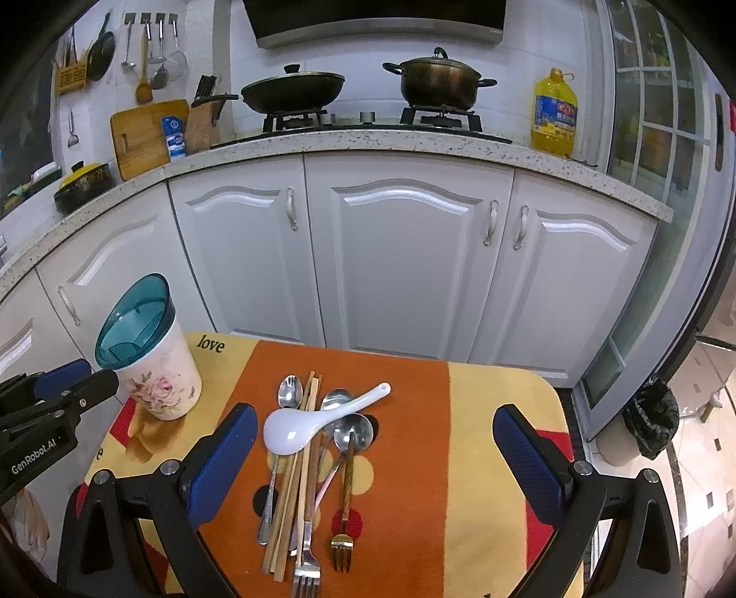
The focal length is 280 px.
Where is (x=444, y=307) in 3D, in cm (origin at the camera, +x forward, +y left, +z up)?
(71.8, -19.0, 5.1)

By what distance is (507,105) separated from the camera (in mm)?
724

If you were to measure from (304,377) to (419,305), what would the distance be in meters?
0.46

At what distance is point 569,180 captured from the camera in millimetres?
424

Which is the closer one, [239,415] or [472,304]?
[239,415]

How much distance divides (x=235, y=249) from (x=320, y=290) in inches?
10.84

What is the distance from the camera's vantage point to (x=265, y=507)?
0.706 ft

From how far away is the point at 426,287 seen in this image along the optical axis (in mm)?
688

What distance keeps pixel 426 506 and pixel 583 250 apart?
64.9cm

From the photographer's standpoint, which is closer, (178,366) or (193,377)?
(178,366)

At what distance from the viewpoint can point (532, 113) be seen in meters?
0.71

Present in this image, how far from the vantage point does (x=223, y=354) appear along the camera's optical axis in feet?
1.20

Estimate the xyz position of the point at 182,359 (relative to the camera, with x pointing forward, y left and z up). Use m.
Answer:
(0.269, 0.213, -0.036)

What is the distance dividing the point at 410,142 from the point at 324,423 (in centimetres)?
49.5

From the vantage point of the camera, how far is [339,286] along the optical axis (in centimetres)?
74.0

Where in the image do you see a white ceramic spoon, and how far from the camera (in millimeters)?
(299, 425), 269 millimeters

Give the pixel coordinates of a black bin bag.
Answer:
(650, 416)

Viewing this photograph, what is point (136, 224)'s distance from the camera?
1.722 feet

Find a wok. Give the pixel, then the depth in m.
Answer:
(294,90), 0.558 m

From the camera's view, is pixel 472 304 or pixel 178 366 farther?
pixel 472 304

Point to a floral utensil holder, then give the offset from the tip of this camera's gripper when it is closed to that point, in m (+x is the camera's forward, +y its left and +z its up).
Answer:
(158, 384), offset (0.109, 0.228, -0.025)
